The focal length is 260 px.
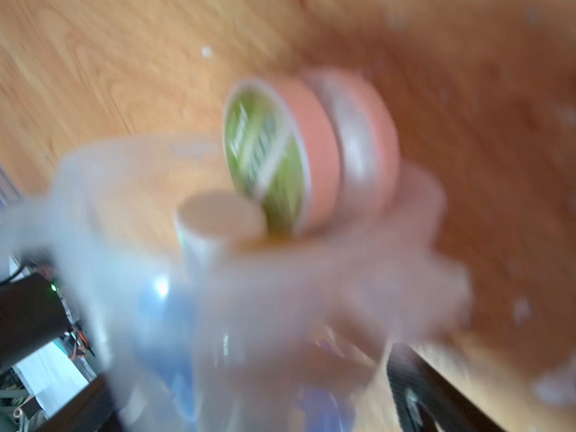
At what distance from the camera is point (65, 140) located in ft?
0.562

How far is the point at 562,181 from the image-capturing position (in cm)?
7.3

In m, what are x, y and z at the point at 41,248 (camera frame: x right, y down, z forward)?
(-0.241, 0.030, 0.231)

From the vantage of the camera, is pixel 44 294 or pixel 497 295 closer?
pixel 497 295

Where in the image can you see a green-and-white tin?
(268,157)

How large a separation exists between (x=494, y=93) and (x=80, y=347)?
34.9 cm

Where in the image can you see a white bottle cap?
(219,216)

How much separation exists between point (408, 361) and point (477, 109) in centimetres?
7.8

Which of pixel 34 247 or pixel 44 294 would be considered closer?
pixel 44 294

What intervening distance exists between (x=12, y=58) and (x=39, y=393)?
589mm

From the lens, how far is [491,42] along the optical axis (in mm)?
71

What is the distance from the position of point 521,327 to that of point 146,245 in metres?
0.187

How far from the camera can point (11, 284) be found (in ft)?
0.677

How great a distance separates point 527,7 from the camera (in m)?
0.066

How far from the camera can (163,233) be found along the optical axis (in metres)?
0.153

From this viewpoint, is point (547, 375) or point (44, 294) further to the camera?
point (44, 294)

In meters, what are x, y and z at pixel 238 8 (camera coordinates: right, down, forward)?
(-0.019, -0.073, 0.094)

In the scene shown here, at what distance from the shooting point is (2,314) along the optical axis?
0.611 feet

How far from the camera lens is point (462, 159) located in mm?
81
